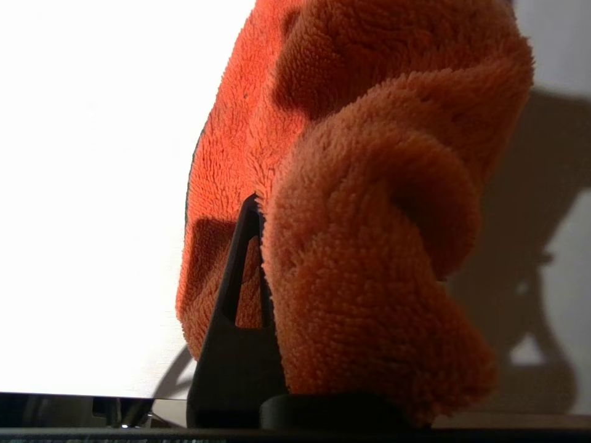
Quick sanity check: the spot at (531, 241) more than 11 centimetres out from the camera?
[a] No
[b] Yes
b
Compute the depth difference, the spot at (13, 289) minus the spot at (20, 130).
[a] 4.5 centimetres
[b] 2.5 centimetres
b
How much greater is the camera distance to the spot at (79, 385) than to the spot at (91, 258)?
2.5 centimetres
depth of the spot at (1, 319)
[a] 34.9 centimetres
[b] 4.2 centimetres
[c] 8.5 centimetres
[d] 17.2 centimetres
d
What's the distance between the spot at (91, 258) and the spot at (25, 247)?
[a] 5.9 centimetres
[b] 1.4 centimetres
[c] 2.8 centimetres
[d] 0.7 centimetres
c
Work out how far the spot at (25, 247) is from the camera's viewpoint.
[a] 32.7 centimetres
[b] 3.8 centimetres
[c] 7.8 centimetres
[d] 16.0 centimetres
d
